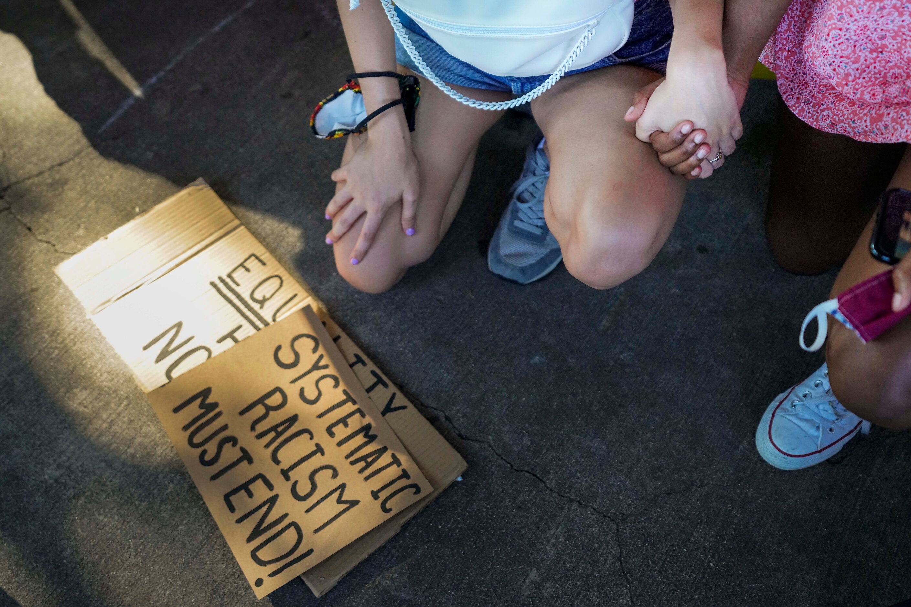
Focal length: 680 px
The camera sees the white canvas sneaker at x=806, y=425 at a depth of eighty-one centimetres.
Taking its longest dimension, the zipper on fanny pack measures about twenty centimetres.
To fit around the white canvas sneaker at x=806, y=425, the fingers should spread nine centimetres.
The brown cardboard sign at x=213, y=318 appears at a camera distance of ninety-three centimetres.
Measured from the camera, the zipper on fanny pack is sixty-eight centimetres away.
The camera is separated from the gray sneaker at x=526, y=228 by ninety-two centimetres.
